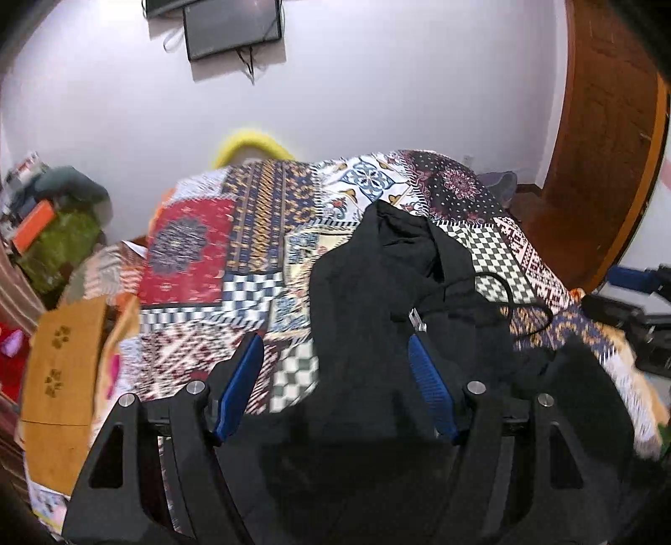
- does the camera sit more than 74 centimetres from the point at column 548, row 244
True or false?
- True
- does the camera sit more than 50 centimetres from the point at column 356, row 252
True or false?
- False
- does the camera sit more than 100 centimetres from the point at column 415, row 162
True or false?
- False
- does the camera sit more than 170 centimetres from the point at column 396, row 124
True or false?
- False
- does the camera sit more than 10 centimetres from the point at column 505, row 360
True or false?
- True
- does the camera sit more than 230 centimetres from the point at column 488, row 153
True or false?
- False
